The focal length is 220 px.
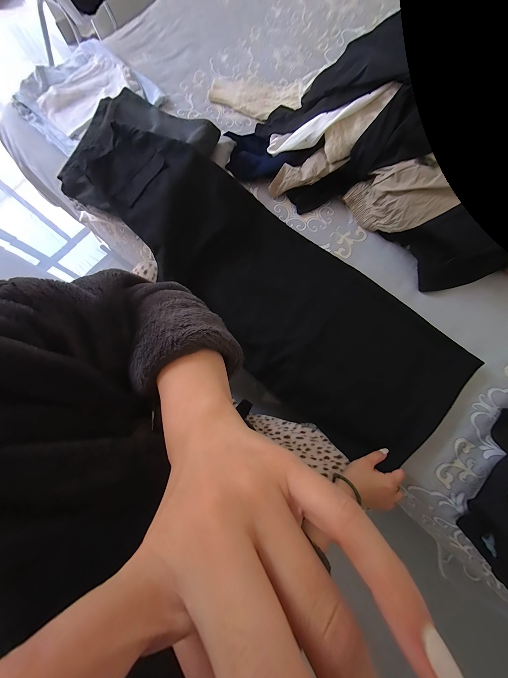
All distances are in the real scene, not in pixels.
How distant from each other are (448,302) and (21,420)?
0.765 metres

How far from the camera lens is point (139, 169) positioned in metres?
0.508

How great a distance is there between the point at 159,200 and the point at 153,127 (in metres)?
0.206

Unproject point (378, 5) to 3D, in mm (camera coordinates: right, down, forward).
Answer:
(421, -1132, 752)

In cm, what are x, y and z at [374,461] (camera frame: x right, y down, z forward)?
(23.6, 23.9, 43.2)

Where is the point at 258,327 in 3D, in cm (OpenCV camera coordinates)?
(1.1, -2.7, 53.3)

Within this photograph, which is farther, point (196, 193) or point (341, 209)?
point (341, 209)

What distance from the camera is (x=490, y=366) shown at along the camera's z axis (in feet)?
1.637

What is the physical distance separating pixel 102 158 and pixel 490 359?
0.993 meters

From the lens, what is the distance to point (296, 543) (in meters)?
0.076

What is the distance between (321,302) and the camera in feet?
1.763

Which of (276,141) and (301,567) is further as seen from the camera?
(276,141)

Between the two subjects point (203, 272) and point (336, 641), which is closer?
point (336, 641)

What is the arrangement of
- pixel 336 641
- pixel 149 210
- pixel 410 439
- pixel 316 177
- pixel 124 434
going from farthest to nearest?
pixel 316 177 > pixel 149 210 > pixel 410 439 > pixel 124 434 > pixel 336 641

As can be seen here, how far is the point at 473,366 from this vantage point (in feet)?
1.565

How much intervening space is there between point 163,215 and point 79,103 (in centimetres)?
54.6

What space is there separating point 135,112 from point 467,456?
109.1 centimetres

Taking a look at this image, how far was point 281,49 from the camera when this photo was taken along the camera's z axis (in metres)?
0.750

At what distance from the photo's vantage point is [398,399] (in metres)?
0.491

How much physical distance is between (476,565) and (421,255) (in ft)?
2.209

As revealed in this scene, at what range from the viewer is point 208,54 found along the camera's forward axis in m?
0.728

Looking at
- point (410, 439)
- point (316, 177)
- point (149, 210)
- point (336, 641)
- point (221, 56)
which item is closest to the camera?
point (336, 641)

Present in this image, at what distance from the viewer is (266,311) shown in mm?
547
